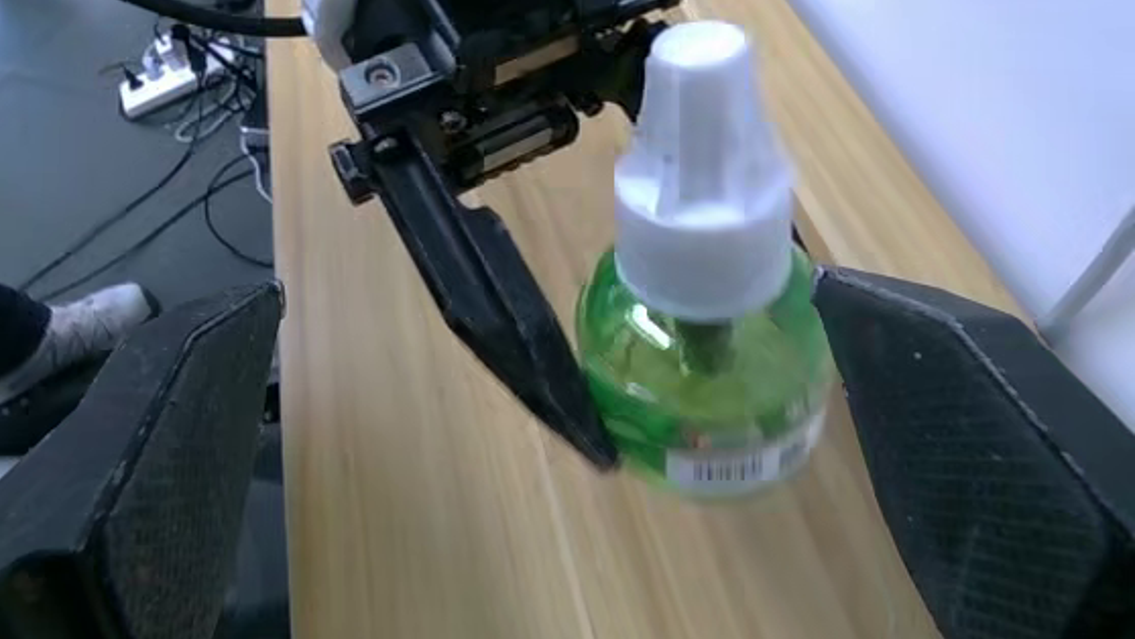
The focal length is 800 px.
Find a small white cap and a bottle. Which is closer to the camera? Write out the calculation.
Small white cap: pixel (702, 173), depth ≈ 11.3 cm
Bottle: pixel (702, 340), depth ≈ 13.3 cm
Comparison: 11.3 < 13.3
Closer to the camera: small white cap
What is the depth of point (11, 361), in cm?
102.6
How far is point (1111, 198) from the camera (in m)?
0.275
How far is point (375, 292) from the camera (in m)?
0.351
